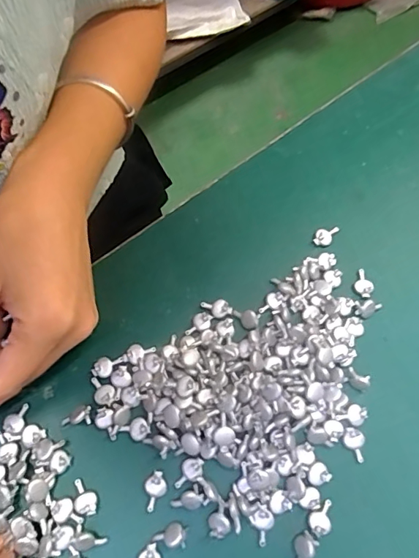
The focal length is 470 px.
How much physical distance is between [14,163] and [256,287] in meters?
0.153

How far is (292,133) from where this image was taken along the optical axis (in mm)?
325

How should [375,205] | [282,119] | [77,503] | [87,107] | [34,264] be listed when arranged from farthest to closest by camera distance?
1. [282,119]
2. [375,205]
3. [87,107]
4. [77,503]
5. [34,264]

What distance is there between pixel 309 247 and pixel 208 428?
0.412ft

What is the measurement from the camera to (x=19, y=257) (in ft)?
0.679

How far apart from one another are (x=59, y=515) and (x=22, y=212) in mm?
149

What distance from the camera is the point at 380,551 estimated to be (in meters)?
0.239

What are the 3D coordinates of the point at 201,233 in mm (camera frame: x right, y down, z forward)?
(-5, -29, 295)

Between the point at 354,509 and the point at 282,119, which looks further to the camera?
the point at 282,119

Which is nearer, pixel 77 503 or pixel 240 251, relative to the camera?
pixel 77 503

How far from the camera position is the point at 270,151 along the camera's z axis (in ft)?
1.052

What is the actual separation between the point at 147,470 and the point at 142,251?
12.5 centimetres

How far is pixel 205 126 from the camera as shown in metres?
1.220

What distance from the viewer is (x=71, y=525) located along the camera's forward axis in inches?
9.28

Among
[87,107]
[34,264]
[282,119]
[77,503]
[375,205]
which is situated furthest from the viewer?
[282,119]

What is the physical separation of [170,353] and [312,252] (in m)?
0.108

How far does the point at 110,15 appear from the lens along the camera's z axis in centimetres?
30.3

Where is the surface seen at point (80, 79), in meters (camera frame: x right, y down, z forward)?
(-0.081, -0.126, 0.283)

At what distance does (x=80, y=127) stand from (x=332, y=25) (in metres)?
1.358

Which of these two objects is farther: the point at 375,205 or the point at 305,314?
the point at 375,205

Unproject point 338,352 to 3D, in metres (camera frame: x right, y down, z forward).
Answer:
(0.071, 0.040, 0.263)

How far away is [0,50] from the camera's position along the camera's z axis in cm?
19.4

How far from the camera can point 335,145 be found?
0.323m
